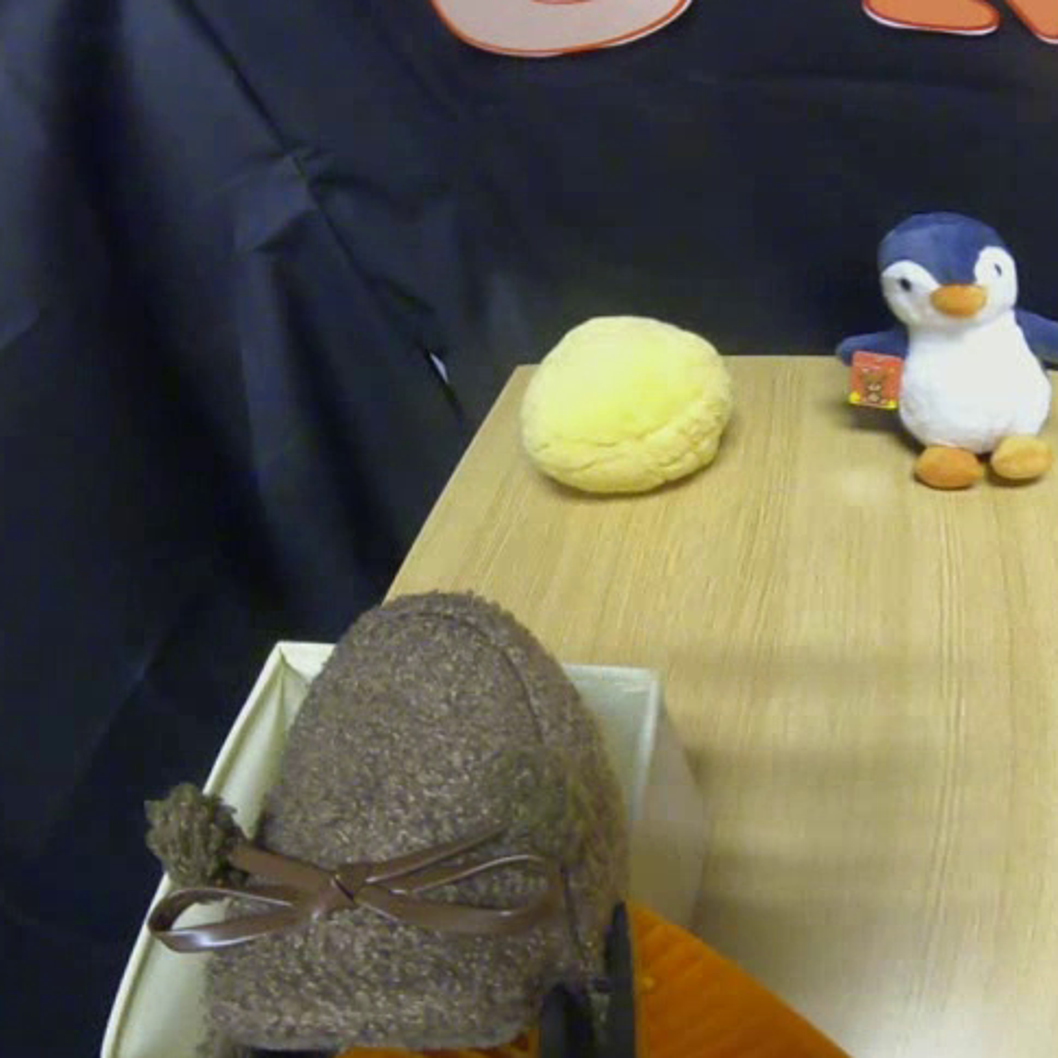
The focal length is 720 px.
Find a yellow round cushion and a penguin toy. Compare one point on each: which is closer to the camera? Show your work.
Yellow round cushion: at (624, 393), depth: about 48.5 cm
Penguin toy: at (965, 345), depth: about 41.4 cm
Depths: 41.4 < 48.5
Closer to the camera: penguin toy
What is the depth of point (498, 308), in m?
0.865
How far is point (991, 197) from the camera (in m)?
0.466
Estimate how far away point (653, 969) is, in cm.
11.5
